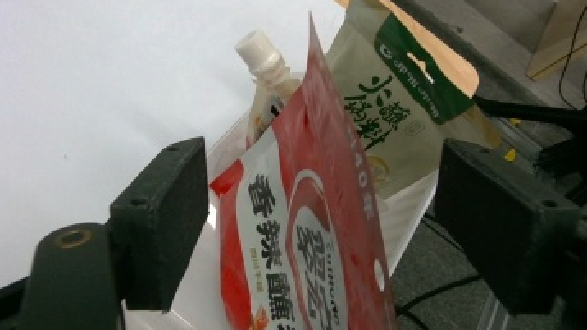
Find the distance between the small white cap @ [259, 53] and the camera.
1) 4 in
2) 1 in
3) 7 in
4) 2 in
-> 3
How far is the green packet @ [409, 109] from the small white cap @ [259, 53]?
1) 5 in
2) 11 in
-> 1
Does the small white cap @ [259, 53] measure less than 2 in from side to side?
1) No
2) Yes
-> 2
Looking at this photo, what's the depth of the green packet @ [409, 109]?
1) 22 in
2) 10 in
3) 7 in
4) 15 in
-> 2
